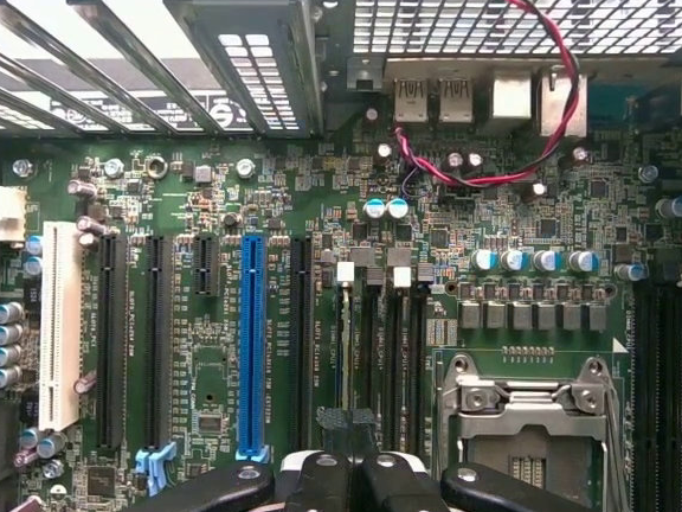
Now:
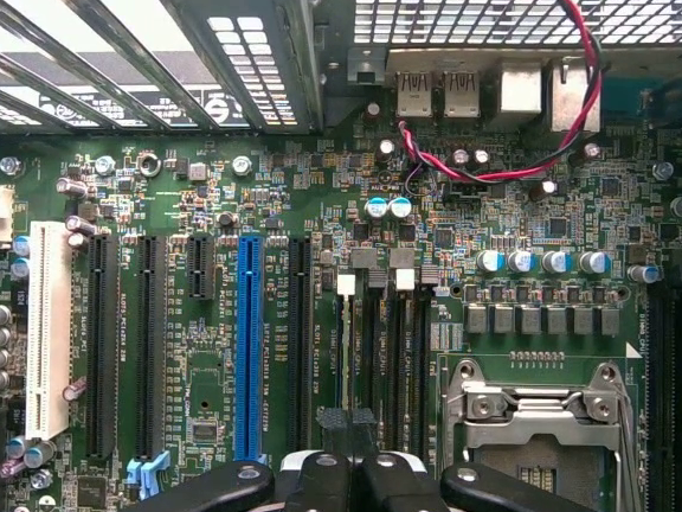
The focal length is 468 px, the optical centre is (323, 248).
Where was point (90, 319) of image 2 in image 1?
[100, 315]
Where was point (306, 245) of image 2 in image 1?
[307, 245]
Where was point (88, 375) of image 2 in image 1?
[98, 369]
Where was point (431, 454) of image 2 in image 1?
[427, 445]
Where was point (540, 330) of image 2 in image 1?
[531, 325]
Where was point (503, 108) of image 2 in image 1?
[495, 114]
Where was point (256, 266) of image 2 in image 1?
[259, 264]
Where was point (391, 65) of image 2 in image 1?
[388, 73]
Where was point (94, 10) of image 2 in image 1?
[113, 27]
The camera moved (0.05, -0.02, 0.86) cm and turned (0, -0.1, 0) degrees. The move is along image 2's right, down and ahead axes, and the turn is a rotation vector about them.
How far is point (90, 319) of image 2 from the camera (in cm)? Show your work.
Same point in image 1: (100, 315)
Lens distortion: small
Without the rotation = (100, 315) rotated by (0, 0.1, 0) degrees = (101, 315)
Shift in x = 101 - 90 = 11 px
Pixels from centre = 101 - 323 = -222 px
Depth = (focal length × move right - pixels from centre × move ahead) / shift = (468 × 0.05 - (-222) × 0.86) / 11 = (23.4 - (-190.92)) / 11 = 214.32 / 11 = 19.5 cm
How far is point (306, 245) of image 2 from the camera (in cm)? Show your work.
Same point in image 1: (307, 245)
Lens distortion: small
Without the rotation = (307, 245) rotated by (0, 0.1, 0) degrees = (308, 245)
Shift in x = 308 - 306 = 2 px, too small to triangulate
Depth by eye ≈ 18.8 cm
